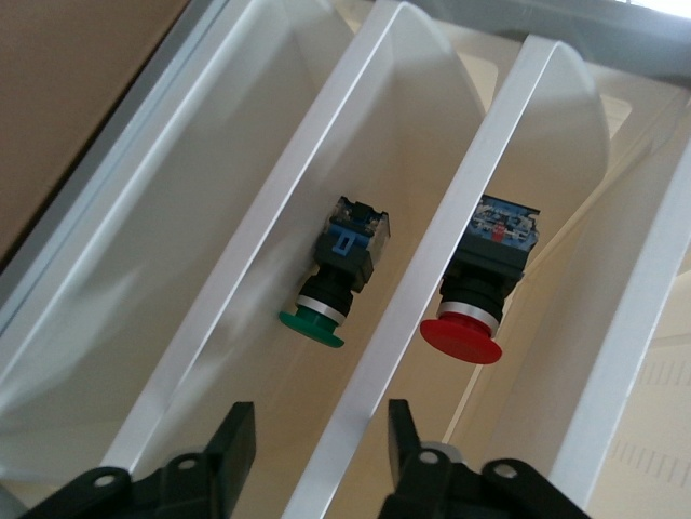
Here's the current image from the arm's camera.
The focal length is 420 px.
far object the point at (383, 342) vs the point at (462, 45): point at (462, 45)
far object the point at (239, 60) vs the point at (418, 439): point at (239, 60)
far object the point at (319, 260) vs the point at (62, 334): point at (319, 260)
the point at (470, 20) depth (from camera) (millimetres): 177
